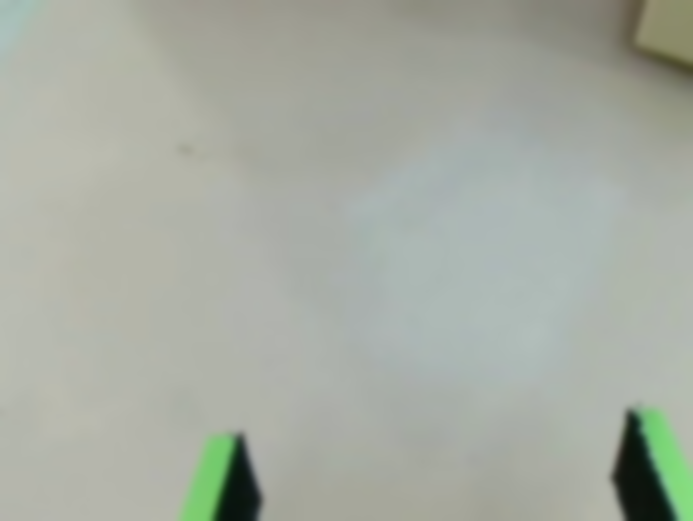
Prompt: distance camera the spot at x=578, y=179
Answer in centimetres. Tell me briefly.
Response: Close to 33.7 cm.

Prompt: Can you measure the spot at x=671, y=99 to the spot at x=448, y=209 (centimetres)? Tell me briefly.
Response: About 15.5 cm apart.

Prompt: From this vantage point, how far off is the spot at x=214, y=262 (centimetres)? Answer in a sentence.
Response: It's roughly 35.1 cm from the lens.

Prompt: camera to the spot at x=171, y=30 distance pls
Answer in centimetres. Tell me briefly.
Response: Around 38.2 cm.

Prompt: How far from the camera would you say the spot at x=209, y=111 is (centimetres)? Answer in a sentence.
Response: The camera is 36.8 cm from the spot at x=209, y=111.

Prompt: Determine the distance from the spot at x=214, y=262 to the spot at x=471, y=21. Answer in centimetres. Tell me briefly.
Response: Close to 20.6 cm.

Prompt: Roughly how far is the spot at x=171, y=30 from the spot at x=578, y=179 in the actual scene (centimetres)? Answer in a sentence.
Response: I'd say 26.7 cm.

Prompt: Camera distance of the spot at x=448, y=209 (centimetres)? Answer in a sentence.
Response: I'd estimate 34.2 cm.

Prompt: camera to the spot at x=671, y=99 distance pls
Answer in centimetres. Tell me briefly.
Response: 33.9 cm.

